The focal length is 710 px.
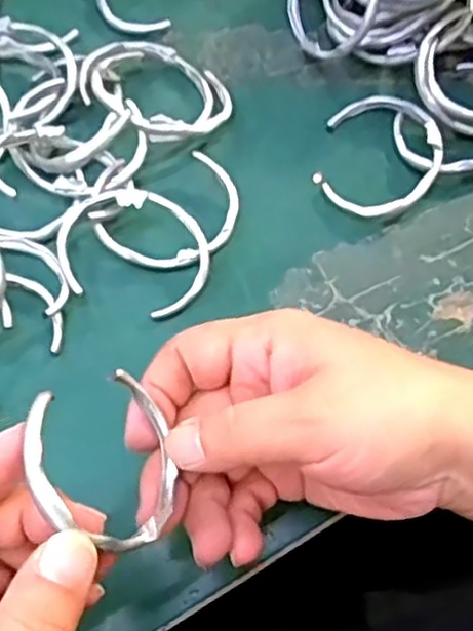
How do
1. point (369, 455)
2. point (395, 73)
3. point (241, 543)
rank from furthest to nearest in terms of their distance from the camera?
1. point (395, 73)
2. point (241, 543)
3. point (369, 455)

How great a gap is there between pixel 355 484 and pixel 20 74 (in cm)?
28.2

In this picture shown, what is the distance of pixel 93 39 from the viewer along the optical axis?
1.287ft

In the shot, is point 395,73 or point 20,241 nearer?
point 20,241

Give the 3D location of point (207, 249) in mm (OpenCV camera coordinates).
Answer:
(-13, -29, 323)

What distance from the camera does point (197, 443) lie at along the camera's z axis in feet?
0.776

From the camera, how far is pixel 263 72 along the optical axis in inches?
14.81

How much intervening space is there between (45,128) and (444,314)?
0.675 feet

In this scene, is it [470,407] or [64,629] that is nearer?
[64,629]

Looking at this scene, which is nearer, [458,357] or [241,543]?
[241,543]

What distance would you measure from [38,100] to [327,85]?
0.144 m

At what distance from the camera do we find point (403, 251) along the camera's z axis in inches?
13.12

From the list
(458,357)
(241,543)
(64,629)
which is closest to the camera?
(64,629)

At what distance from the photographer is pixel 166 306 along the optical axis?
1.064 ft

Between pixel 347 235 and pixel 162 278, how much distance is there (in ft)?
0.292

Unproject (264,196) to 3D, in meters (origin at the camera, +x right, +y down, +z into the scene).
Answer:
(0.013, -0.057, 0.348)

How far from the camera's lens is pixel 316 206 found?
13.54 inches

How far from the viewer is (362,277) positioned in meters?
0.329

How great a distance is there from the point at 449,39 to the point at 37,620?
315 mm

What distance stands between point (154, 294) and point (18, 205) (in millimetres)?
84

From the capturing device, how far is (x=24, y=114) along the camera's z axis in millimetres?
352

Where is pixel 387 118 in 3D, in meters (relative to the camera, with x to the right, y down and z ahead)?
(0.075, -0.097, 0.360)

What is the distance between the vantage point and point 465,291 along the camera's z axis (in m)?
0.321
